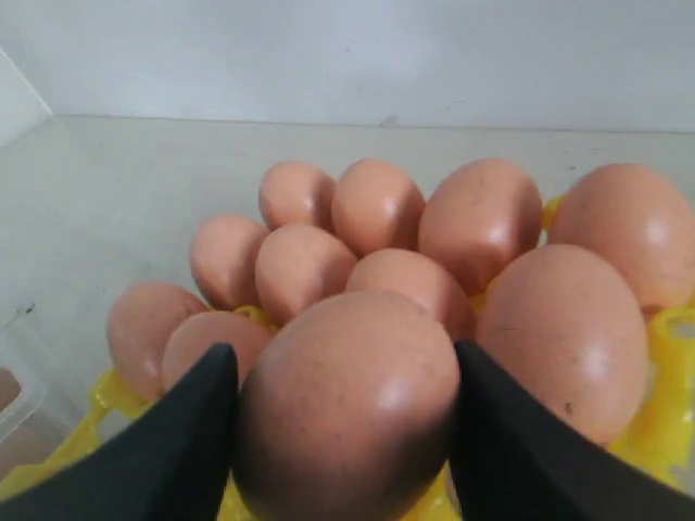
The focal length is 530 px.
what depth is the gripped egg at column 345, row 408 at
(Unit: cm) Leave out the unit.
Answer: 8.9
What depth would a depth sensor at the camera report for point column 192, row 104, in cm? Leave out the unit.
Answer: 61.4
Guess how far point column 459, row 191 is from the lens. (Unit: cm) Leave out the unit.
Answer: 19.3
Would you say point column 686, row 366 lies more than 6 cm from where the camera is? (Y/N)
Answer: Y
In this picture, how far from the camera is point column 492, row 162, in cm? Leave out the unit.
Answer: 19.7
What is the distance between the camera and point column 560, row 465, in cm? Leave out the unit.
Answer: 7.3
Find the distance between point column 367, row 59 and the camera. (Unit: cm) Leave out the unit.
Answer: 38.7
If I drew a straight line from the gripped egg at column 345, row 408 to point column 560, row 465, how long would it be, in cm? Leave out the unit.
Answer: 3.3
